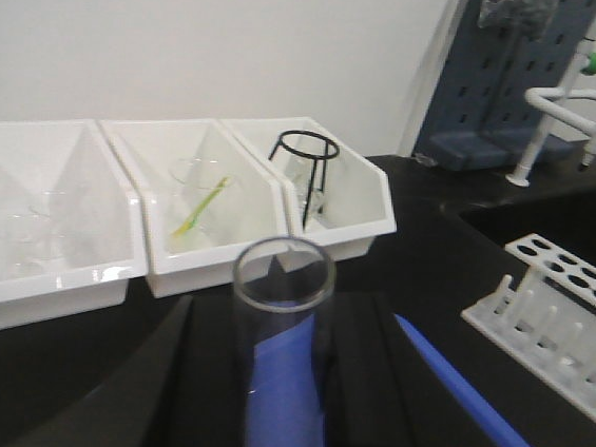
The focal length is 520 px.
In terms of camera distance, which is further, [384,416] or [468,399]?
[468,399]

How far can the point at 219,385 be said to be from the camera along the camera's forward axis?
3.37 inches

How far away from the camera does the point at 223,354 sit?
93mm

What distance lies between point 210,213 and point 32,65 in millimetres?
277

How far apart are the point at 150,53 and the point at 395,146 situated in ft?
1.736

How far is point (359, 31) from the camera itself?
0.829 meters

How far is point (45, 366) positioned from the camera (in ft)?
1.488

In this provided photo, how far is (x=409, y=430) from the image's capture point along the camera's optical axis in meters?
0.075

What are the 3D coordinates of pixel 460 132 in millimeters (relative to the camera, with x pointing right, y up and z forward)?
(330, 186, 1064)

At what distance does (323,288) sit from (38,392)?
41.3 cm

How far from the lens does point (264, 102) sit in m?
0.812

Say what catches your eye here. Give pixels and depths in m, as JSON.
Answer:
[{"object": "rack", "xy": [569, 322], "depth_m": 0.565}, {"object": "black table", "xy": [431, 247], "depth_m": 0.764}, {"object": "test tube", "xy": [285, 381], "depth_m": 0.102}, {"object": "blue tray", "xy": [472, 396], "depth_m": 0.489}]

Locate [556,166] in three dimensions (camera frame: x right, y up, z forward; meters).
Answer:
(0.571, 0.128, 1.170)

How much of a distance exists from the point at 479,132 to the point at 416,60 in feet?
0.846

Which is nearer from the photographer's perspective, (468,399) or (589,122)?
(468,399)

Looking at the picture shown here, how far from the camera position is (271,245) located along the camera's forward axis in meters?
0.111

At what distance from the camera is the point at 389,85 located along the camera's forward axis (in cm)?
92.9
